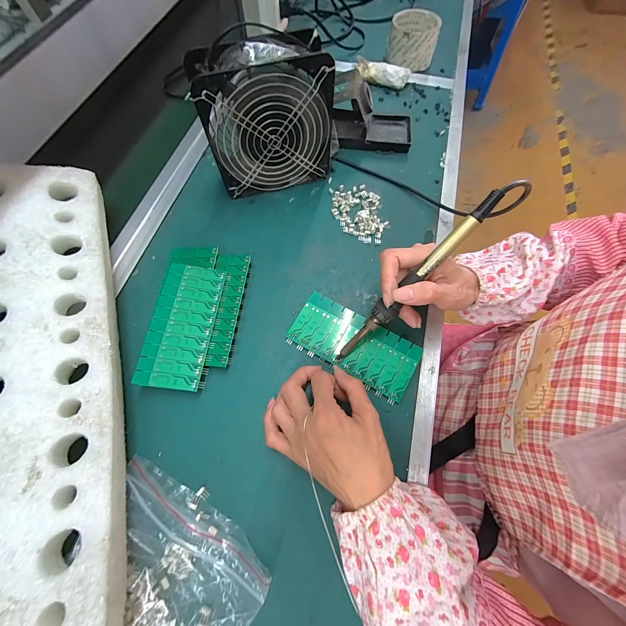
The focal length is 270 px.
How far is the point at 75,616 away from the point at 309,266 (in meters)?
0.346

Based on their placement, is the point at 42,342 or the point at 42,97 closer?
the point at 42,342

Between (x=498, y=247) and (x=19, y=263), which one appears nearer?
(x=19, y=263)

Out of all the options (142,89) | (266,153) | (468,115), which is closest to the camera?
(266,153)

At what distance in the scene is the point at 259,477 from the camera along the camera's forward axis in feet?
0.859

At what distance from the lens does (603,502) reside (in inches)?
5.46

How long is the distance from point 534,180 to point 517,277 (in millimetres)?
1685

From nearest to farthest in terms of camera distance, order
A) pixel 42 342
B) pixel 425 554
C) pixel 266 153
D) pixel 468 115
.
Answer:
1. pixel 425 554
2. pixel 42 342
3. pixel 266 153
4. pixel 468 115

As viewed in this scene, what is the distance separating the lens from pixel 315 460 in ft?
0.738

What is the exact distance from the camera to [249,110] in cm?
29.0

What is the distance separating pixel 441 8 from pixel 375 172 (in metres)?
0.577

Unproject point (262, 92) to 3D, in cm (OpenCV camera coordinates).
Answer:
(-5.3, -22.6, 27.8)

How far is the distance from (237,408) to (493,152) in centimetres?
195.4

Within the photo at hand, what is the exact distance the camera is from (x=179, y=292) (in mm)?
308

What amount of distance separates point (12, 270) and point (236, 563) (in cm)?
34.4

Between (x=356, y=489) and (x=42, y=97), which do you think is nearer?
(x=356, y=489)

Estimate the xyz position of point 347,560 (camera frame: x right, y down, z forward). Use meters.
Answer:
(0.027, 0.194, 0.214)

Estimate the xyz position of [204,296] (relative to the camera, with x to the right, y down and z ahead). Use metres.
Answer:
(-0.124, -0.018, 0.311)

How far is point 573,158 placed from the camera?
1.535 meters

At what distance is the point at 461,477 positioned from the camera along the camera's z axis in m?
0.342

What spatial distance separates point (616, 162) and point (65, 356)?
2528 millimetres

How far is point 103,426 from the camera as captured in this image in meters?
0.239

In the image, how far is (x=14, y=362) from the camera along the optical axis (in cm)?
24.5
